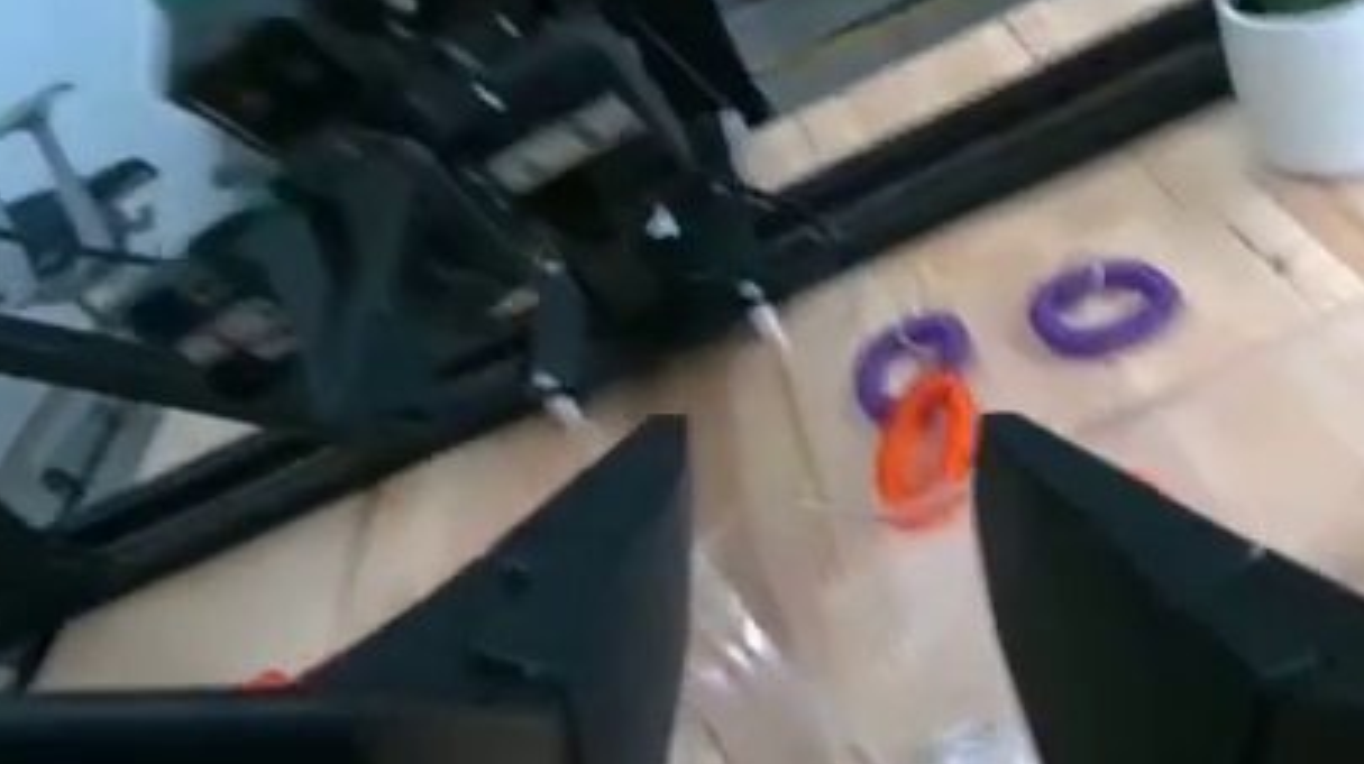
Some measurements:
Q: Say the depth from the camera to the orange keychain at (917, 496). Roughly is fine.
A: Around 398 mm.
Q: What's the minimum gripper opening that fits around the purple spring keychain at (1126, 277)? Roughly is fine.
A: Around 57 mm.
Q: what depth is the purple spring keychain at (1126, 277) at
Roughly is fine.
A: Around 443 mm.
